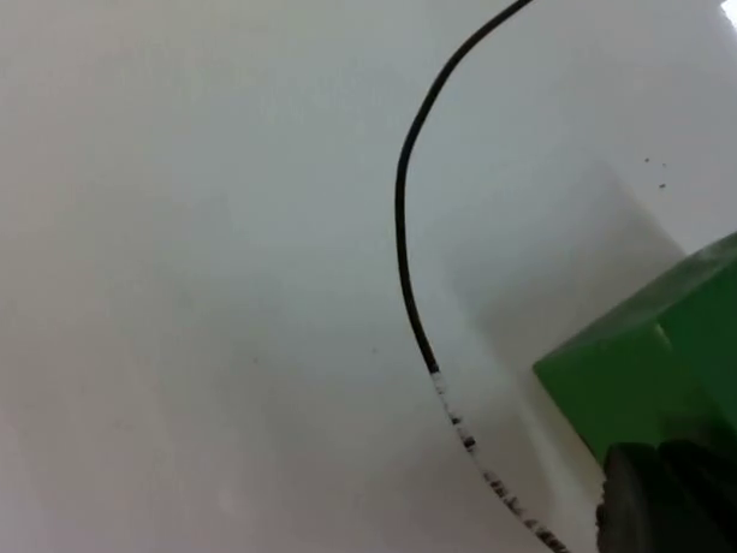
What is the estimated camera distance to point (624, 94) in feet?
0.639

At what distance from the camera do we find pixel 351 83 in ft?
0.604

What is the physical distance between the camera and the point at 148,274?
0.538 feet

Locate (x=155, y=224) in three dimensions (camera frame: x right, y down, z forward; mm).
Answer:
(-48, -12, 167)

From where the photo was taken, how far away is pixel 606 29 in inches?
7.86

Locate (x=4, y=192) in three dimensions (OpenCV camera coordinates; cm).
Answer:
(-8.0, -1.8, 16.4)

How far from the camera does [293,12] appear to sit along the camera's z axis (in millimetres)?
187

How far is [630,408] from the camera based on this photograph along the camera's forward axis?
137 millimetres

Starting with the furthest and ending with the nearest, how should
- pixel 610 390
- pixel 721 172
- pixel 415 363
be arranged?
pixel 721 172
pixel 415 363
pixel 610 390

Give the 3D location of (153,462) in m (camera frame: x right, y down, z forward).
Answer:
(-0.045, 0.039, 0.153)

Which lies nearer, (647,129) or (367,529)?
(367,529)

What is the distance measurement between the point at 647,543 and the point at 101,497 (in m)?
0.108

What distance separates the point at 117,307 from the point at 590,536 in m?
0.115

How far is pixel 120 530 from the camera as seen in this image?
0.149 m

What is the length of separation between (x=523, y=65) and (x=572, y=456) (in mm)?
99

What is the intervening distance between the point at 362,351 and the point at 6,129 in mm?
94

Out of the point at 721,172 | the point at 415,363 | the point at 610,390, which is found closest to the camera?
the point at 610,390

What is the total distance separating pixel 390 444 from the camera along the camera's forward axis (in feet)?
0.530

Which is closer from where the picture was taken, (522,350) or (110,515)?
(110,515)

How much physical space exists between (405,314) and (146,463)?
6.5cm

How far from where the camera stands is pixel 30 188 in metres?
0.165

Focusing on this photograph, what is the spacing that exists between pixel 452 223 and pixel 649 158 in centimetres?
5.6

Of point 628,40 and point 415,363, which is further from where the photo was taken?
point 628,40
